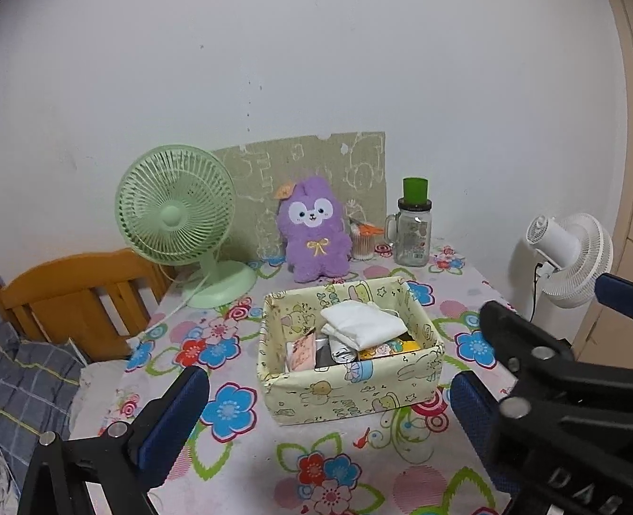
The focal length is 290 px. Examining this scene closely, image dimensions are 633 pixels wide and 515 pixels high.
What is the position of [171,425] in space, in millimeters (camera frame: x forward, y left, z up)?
(76, 49, -54)

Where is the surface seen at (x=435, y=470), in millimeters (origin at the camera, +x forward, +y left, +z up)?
(229, -125, -223)

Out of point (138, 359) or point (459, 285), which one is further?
point (459, 285)

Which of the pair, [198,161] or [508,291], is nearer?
[198,161]

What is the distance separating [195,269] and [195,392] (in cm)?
67.3

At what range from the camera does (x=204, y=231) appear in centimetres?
46.3

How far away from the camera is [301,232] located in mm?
591

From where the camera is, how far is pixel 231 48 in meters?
0.502

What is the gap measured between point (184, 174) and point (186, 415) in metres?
0.411

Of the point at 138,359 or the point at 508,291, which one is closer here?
the point at 138,359

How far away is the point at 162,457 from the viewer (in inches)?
2.56

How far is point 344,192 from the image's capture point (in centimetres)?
67.8

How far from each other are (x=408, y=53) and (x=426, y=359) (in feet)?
2.128

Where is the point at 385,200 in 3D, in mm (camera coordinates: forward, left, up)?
(693, -168, 142)

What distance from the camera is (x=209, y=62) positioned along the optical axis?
1.675 ft

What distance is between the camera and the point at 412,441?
0.879ft

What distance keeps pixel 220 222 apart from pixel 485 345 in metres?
0.479

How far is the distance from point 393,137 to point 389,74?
0.513 ft

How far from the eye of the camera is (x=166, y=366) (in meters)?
0.415

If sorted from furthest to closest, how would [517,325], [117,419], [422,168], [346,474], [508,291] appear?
[508,291] > [422,168] > [117,419] > [346,474] > [517,325]

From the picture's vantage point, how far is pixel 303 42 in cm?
51.3

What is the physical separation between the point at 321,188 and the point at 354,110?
7.79 inches

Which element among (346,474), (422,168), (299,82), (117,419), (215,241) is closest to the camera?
(346,474)
